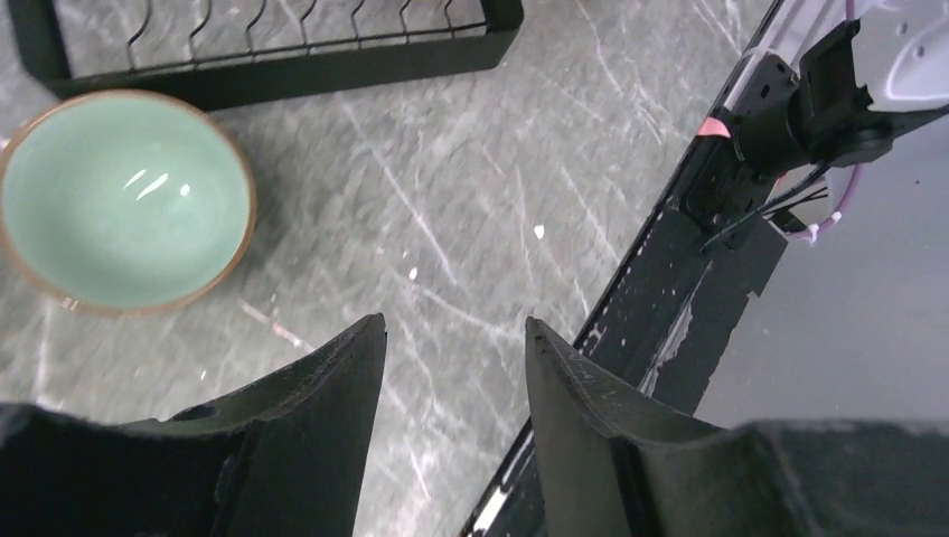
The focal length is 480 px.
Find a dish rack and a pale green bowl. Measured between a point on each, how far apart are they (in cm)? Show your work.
Dish rack: at (370, 55), depth ≈ 30.0 cm
Pale green bowl: at (130, 200), depth ≈ 28.3 cm
Difference across the image ≈ 16.7 cm
Depth difference = 30.0 − 28.3 = 1.7 cm
Straight-line distance = √(difference across the image² + depth difference²) = √(16.7² + 1.7²) = 16.8 cm
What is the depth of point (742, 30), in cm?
47.3
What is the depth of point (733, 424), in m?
0.41
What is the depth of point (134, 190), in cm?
28.4
